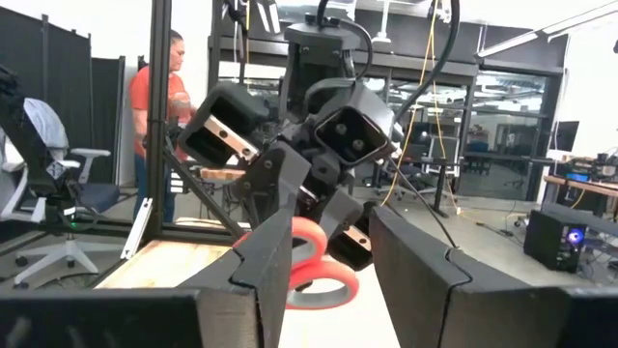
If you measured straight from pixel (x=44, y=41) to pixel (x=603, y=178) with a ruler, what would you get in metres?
5.20m
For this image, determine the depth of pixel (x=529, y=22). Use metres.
4.25m
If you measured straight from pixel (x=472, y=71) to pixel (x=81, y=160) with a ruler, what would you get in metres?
5.05m
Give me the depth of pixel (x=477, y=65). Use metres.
4.71m
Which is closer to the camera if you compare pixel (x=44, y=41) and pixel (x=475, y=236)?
Pixel (x=44, y=41)
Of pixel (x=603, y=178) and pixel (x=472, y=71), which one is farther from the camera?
Pixel (x=472, y=71)
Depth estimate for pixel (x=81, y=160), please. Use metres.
2.35m
